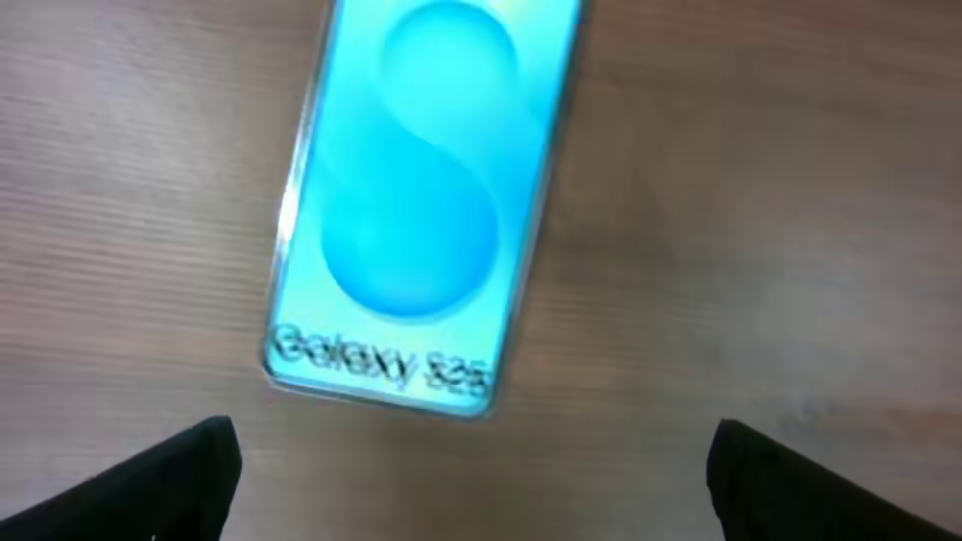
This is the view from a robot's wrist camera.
<question>Needed: the hand-frame displacement taking the fingertips to the phone at pixel (421, 211).</question>
<answer>The move is 0.7 in left, 1.0 in up and 2.6 in forward.</answer>
